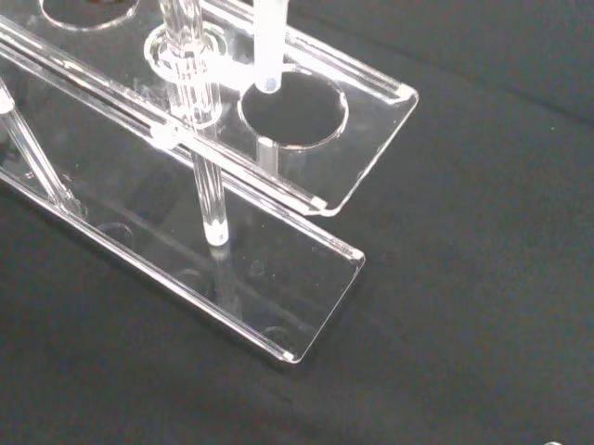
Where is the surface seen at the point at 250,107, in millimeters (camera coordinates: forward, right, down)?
(242, -21, -50)

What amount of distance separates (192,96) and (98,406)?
0.22 m

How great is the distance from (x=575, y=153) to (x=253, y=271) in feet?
0.94

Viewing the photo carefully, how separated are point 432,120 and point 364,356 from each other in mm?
216

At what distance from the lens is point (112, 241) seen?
40.7 centimetres

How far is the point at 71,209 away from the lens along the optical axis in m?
0.42

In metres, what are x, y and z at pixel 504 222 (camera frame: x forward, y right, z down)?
(0.436, 0.156, 0.000)

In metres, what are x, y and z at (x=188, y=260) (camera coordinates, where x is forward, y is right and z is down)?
(0.403, -0.079, 0.026)

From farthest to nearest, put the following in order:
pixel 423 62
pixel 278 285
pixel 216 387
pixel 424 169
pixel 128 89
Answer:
pixel 423 62
pixel 424 169
pixel 278 285
pixel 216 387
pixel 128 89

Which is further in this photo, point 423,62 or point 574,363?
point 423,62

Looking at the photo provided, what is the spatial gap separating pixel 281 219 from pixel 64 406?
18.9 centimetres

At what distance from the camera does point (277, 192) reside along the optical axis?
0.749 ft

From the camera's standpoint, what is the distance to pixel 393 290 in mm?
403

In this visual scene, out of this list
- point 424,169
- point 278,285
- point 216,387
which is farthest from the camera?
point 424,169

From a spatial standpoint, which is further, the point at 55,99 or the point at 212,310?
the point at 55,99

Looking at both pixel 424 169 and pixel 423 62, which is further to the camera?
pixel 423 62

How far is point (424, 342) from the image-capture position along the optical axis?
38.6 cm

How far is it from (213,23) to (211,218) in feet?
0.48

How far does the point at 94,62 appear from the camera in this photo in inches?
9.88

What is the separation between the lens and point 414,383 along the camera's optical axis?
372 mm

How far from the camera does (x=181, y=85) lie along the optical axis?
0.24 m

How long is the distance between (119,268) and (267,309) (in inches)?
4.26

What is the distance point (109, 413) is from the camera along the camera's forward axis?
351mm
